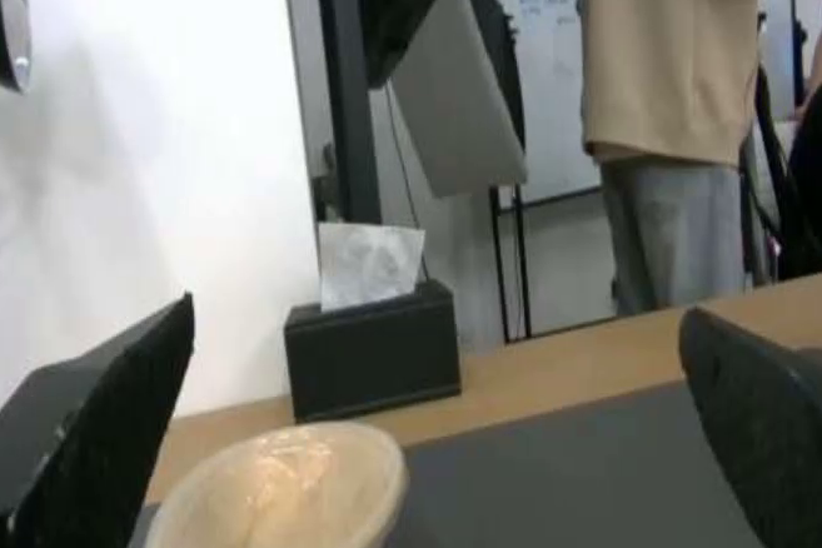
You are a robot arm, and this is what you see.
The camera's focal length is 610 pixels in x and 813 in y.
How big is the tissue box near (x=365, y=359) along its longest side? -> 196 mm
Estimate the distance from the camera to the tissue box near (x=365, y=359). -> 705 mm
